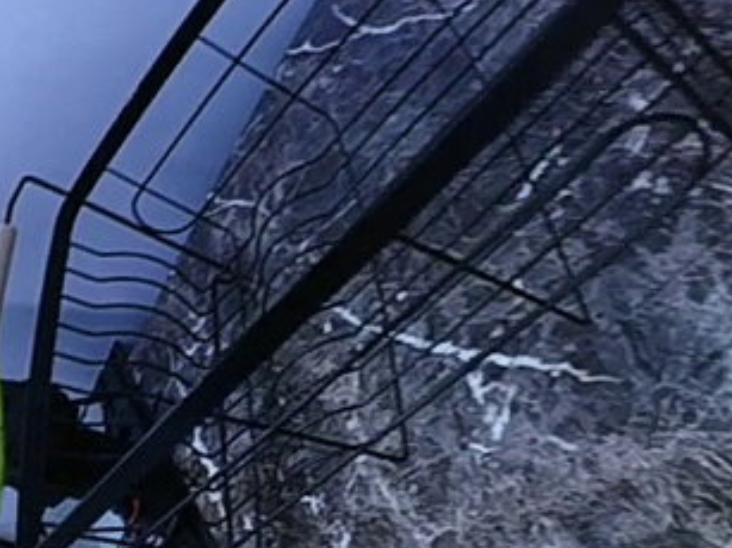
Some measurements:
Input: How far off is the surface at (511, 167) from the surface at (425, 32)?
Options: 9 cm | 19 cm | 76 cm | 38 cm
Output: 19 cm
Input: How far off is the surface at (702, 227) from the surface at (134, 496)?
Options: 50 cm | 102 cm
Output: 50 cm
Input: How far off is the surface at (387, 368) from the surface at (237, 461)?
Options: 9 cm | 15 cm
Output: 15 cm
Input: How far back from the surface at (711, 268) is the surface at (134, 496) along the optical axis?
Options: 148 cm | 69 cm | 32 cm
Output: 32 cm
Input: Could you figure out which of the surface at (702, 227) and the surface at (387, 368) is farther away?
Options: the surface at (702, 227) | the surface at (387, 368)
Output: the surface at (387, 368)
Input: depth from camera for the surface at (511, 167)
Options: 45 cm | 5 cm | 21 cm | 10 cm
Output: 45 cm
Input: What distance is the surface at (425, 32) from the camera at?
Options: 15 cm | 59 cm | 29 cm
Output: 59 cm
